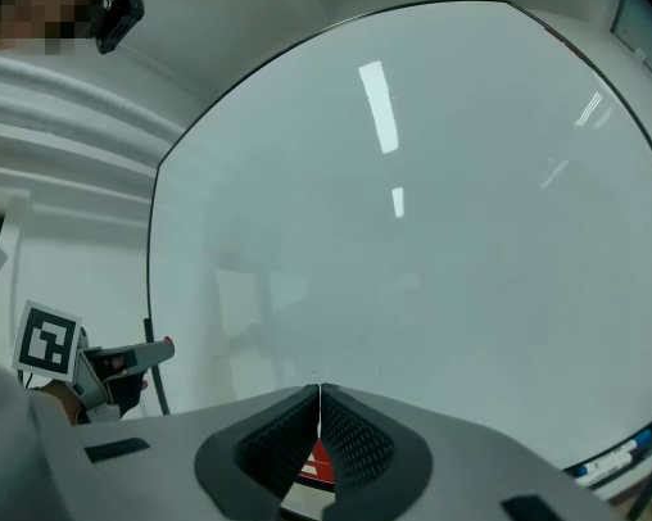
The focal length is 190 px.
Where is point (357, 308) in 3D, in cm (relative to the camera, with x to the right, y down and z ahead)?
(3.3, 5.0, 19.7)

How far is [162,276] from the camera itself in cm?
42.1

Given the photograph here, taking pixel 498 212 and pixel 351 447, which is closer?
pixel 351 447

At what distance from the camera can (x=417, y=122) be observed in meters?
0.20

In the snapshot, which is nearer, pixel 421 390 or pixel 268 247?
pixel 421 390

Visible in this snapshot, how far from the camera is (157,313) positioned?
1.382ft

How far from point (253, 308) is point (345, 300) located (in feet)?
0.46

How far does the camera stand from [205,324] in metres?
0.31

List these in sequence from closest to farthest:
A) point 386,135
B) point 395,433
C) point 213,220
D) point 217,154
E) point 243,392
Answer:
point 395,433
point 386,135
point 243,392
point 213,220
point 217,154

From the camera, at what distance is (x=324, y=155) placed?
0.25 m

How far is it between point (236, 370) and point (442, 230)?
33.5cm

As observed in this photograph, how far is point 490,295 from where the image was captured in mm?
144

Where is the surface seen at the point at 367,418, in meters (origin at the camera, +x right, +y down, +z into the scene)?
(0.017, 0.063, 0.062)

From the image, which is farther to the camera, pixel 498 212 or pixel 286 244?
pixel 286 244

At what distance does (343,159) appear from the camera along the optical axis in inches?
9.22

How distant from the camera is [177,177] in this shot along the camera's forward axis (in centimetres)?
45.9

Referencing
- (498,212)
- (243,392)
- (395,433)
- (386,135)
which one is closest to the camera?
(395,433)

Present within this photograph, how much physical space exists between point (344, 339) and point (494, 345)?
150 mm

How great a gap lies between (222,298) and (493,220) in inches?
14.71

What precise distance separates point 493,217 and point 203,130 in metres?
0.66

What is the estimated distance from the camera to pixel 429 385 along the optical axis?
151 millimetres

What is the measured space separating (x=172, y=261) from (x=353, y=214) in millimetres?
445

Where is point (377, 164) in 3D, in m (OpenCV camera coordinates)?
(0.060, -0.112, 0.214)
